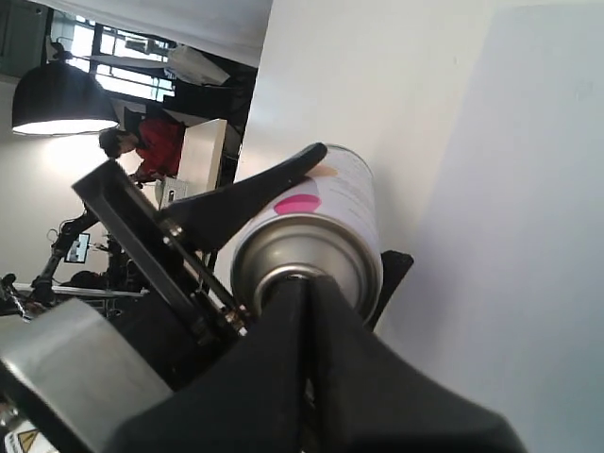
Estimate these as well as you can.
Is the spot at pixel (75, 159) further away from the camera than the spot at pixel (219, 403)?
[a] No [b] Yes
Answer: b
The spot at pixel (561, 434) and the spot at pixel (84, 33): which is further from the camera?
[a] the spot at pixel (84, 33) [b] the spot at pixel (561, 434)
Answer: a
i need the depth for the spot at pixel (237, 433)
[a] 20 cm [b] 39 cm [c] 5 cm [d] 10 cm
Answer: c
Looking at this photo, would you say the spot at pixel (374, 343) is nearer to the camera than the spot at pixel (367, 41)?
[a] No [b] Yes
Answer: b
